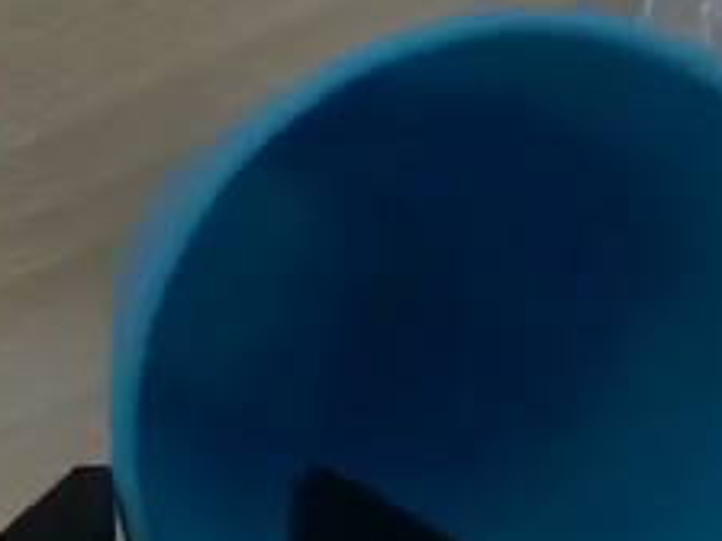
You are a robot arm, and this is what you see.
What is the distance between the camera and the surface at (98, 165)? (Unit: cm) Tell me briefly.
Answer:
About 19.2 cm from the camera.
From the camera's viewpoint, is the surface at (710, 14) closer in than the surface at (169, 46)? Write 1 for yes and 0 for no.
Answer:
0
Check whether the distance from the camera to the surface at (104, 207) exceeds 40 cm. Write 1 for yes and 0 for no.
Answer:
0
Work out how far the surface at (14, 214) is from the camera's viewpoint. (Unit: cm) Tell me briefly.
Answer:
Depth: 18.9 cm.
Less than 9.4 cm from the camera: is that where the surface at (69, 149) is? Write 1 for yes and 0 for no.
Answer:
0
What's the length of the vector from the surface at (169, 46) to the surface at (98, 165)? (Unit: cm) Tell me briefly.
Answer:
Roughly 2.5 cm in a straight line.
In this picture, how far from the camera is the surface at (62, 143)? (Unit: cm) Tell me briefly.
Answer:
It's 19.0 cm away.
